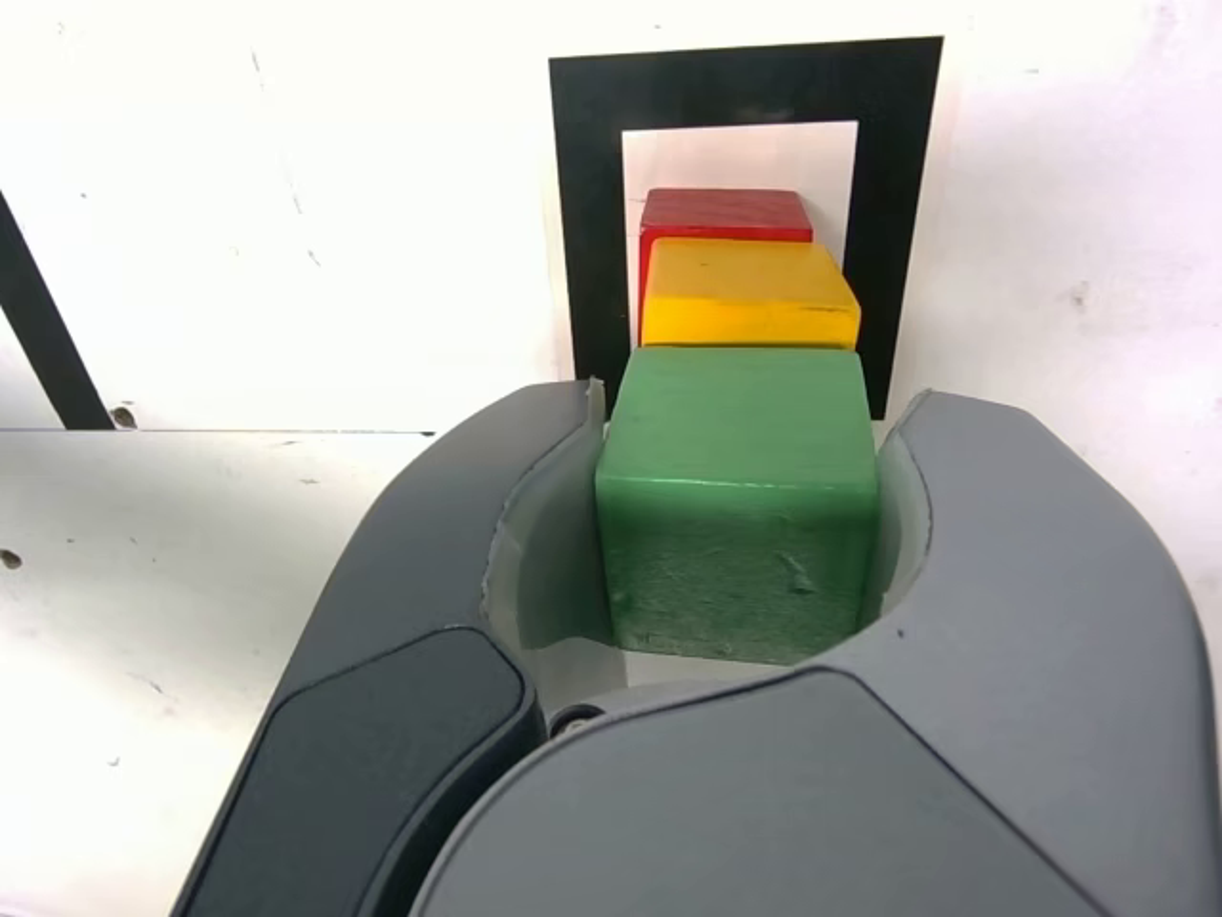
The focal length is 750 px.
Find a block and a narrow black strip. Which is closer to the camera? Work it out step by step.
Block: pixel (753, 295), depth ≈ 13.9 cm
Narrow black strip: pixel (27, 304), depth ≈ 24.3 cm
Compare the depths: 13.9 < 24.3
Answer: block
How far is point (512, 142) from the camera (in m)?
0.202
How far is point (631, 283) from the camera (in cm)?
22.0
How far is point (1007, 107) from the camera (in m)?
0.187
